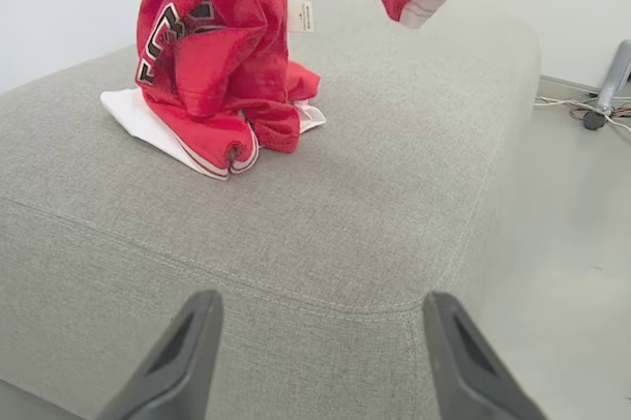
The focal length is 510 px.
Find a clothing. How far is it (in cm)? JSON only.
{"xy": [219, 80], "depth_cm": 37.5}
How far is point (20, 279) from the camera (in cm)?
40.1
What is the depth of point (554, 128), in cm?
146.7
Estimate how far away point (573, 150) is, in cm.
136.2
